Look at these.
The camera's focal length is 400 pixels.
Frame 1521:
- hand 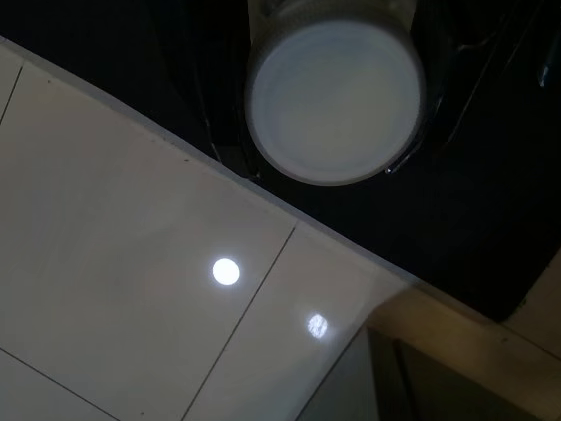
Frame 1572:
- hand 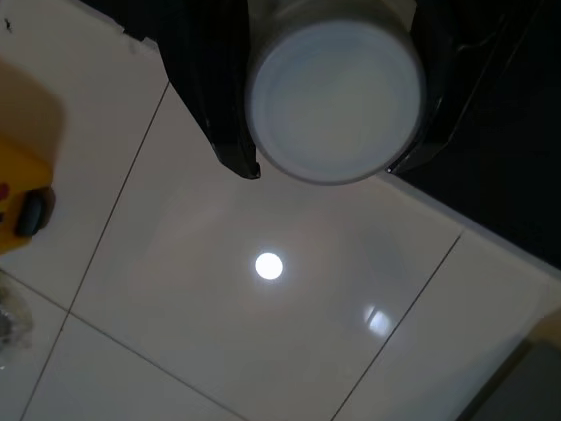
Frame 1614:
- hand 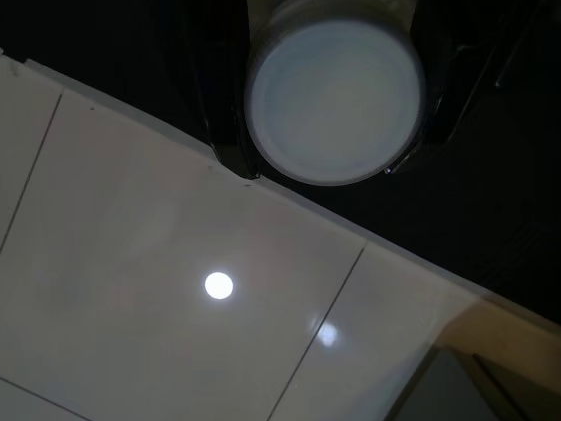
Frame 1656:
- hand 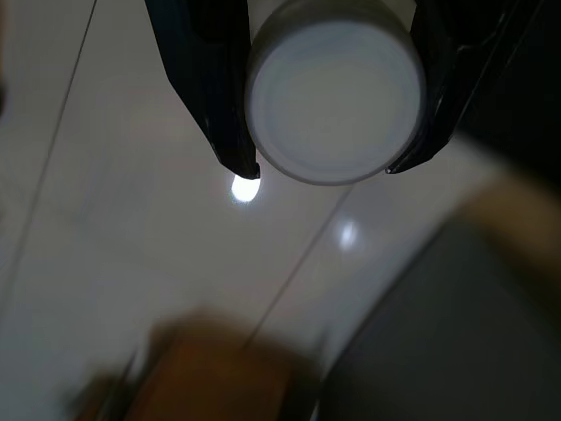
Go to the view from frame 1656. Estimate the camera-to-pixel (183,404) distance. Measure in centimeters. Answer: 85.2
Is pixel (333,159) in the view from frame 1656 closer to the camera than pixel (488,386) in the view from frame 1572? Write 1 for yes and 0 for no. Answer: 1
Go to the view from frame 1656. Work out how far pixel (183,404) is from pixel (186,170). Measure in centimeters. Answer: 50.5
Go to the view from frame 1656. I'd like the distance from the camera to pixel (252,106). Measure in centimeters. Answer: 7.8
